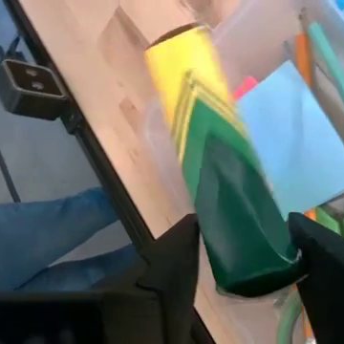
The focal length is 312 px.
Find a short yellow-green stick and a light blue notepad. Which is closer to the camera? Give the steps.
Short yellow-green stick: pixel (204, 144), depth ~ 9.1 cm
Light blue notepad: pixel (307, 144), depth ~ 15.8 cm
Depths: 9.1 < 15.8
Closer to the camera: short yellow-green stick
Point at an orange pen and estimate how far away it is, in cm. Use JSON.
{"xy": [303, 50], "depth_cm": 17.5}
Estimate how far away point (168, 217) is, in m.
0.234
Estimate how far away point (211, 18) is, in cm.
21.6
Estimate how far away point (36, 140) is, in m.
1.705
